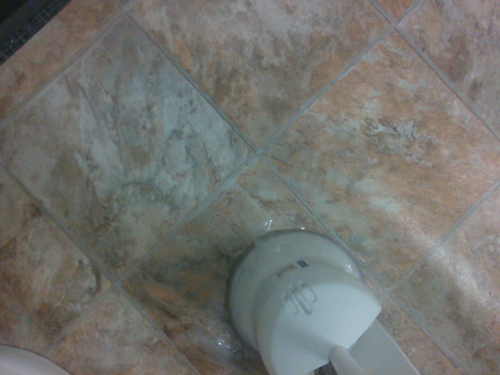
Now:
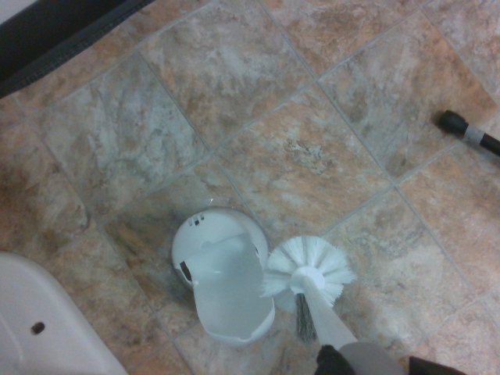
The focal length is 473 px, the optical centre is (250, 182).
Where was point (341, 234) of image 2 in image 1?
[460, 244]
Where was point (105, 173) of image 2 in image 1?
[109, 206]
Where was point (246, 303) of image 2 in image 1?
out of view
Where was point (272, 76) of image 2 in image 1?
[330, 28]
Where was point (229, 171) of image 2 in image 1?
[289, 177]
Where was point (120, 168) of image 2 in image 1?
[131, 195]
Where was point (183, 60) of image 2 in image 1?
[196, 21]
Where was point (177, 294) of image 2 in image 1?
[245, 364]
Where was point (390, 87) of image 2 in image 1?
[497, 24]
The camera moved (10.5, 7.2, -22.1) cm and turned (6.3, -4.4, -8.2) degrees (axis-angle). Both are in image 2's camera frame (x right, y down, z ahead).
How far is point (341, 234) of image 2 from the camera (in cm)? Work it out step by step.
Match in image 1: (460, 244)
Lens distortion: small
Without the rotation = (460, 244) rotated by (-6.3, 4.4, 8.2) degrees = (495, 335)
Disparity in x = 495 - 341 = 154 px
Pixels from centre = 495 - 250 = 245 px
Depth = (focal length × move right - pixels from centre × move ahead) / disparity = (473 × 10.5 - 245 × (-22.1)) / 154 = (4966.5 - (-5414.5)) / 154 = 10381 / 154 = 67.4 cm
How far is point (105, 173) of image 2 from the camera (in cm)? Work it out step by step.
Match in image 1: (109, 206)
Lens distortion: small
Without the rotation = (109, 206) rotated by (-6.3, 4.4, 8.2) degrees = (141, 240)
Disparity in y = 240 - 173 = 67 px
Pixels from centre = 240 - 182 = 58 px
Depth = (focal length × move down - pixels from centre × move ahead) / disparity = (473 × 7.2 - 58 × (-22.1)) / 67 = (3405.6 - (-1281.8)) / 67 = 4687.4 / 67 = 70.0 cm
